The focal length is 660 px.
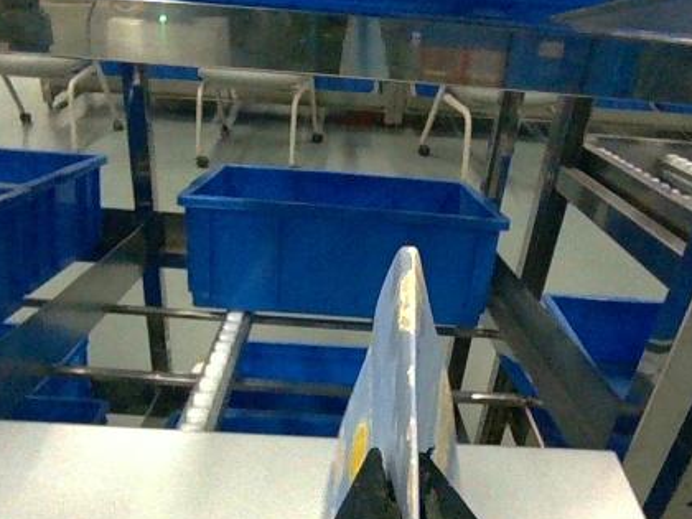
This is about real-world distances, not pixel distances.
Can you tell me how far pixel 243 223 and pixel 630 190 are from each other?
22.39 inches

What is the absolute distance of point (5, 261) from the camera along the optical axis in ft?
2.889

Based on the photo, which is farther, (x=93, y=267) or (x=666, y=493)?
(x=93, y=267)

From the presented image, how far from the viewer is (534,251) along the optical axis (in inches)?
48.76

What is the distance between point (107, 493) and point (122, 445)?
5.0cm

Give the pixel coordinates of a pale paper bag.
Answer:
[397,355]

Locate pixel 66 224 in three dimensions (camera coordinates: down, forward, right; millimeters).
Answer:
(-57, 1094, -462)

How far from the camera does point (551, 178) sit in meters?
1.166

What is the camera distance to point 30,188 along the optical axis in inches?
36.04

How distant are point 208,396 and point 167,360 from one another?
68.8 cm

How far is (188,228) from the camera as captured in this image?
0.959 metres

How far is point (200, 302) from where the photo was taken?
0.986 meters

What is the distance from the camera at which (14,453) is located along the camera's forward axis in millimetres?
524

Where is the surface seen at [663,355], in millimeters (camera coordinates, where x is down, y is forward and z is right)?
(80, 543, 263)

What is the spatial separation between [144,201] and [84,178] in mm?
112

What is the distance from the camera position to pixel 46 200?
100.7cm

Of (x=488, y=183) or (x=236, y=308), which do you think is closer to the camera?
(x=236, y=308)

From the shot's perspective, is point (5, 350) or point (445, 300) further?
point (445, 300)
